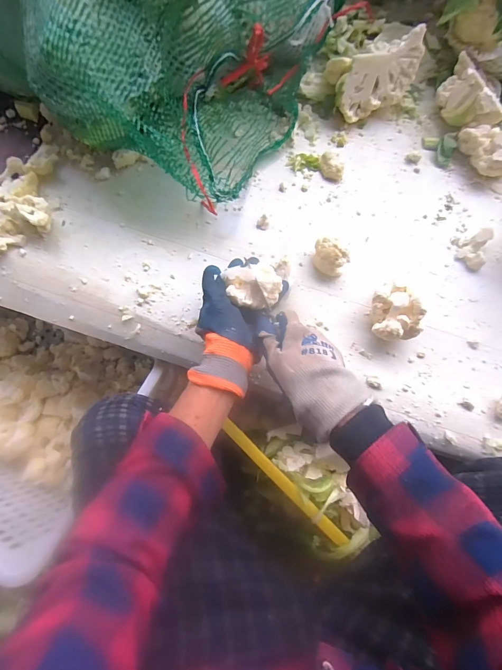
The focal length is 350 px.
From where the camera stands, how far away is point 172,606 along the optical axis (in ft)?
0.889

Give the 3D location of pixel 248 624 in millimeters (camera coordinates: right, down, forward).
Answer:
(-2, 292, 349)

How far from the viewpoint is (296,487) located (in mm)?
500

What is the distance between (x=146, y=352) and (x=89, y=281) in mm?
134

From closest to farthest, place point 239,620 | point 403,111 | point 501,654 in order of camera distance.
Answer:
point 501,654
point 239,620
point 403,111

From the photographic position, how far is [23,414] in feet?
2.442

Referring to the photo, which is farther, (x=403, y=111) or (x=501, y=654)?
(x=403, y=111)

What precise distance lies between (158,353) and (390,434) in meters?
0.335

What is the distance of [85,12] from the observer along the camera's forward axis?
365 mm

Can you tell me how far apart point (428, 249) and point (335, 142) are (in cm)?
22.6

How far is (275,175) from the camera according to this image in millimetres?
541

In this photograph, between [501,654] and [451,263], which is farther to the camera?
[451,263]

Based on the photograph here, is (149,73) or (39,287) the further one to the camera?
(39,287)

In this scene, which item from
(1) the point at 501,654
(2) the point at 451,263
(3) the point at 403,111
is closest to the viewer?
(1) the point at 501,654

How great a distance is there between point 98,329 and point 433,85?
2.225ft

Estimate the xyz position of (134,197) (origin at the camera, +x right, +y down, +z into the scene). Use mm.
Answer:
(-182, -214, 539)

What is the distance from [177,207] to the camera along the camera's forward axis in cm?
53.4

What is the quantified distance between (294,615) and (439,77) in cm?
80.7

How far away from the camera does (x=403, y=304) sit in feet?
1.414

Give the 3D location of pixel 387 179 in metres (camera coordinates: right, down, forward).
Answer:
(0.213, -0.243, 0.539)

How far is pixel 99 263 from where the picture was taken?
0.515 m

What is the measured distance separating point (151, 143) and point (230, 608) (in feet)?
1.744

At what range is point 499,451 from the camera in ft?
1.452
